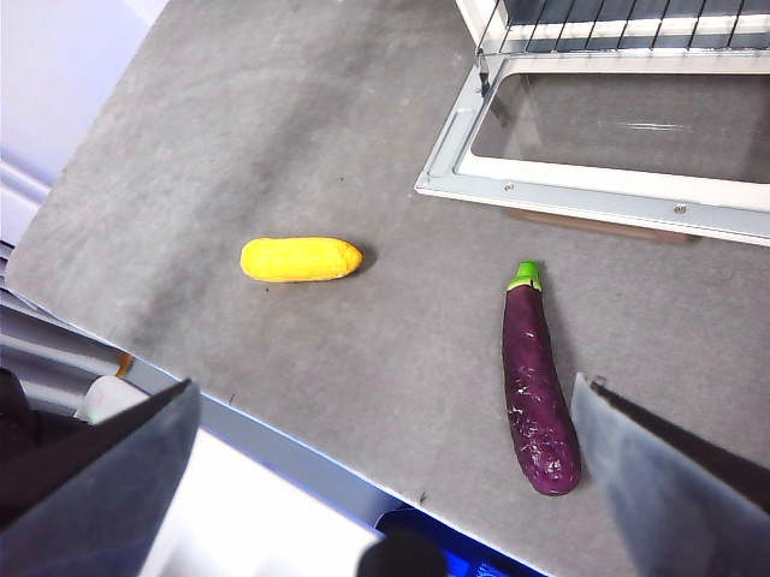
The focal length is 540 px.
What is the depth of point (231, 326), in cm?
55.5
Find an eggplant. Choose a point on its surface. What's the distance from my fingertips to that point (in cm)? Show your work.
Where the fingertips would meet: pixel (398, 417), depth ≈ 12.3 cm
Eggplant: pixel (546, 447), depth ≈ 33.8 cm
Ahead = object depth − fingertip depth = 33.8 − 12.3 = 21.5 cm
Right of the fingertips ≈ 9.3 cm
Down from the fingertips ≈ 7.0 cm
Distance = √(ahead² + right² + down²) = √(21.5² + 9.3² + 7.0²) = 24.4 cm
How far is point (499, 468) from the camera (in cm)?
38.4
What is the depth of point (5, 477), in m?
0.08
